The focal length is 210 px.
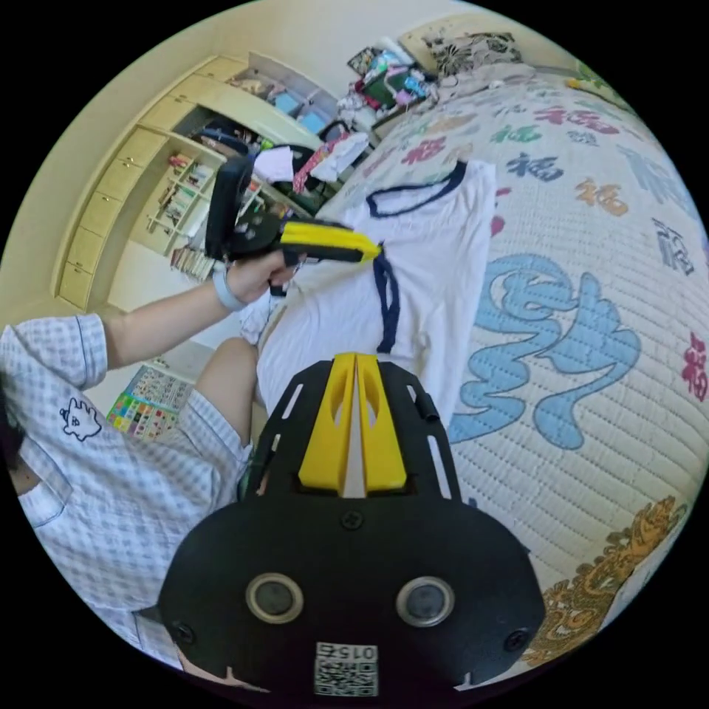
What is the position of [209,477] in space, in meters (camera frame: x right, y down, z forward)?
(-0.307, 0.246, 0.332)

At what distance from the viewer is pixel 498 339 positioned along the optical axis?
5.63 inches

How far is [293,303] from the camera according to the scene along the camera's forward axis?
19.68 inches

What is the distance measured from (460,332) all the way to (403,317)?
0.071 metres

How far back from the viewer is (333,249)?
0.703 feet

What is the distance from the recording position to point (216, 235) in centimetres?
17.0

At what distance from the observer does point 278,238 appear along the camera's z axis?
197 millimetres

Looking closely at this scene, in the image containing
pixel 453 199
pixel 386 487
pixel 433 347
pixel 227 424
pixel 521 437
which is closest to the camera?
pixel 386 487

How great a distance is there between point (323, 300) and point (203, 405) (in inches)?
16.46

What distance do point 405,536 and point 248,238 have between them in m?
0.263

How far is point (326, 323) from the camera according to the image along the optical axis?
339mm

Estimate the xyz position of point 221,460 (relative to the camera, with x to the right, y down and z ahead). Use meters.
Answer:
(-0.309, 0.230, 0.388)

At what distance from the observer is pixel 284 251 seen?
7.98 inches

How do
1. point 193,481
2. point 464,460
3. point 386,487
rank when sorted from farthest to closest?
point 193,481, point 464,460, point 386,487

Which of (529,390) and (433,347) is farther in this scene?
(433,347)

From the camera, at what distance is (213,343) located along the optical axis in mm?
2629

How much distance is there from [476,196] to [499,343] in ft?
0.695

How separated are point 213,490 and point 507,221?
63.9 cm

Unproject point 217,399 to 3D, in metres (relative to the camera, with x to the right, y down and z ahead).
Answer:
(-0.370, 0.106, 0.482)

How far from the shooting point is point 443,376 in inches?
6.66

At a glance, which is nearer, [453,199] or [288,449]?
[288,449]

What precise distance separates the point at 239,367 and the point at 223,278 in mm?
405

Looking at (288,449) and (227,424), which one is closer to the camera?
(288,449)
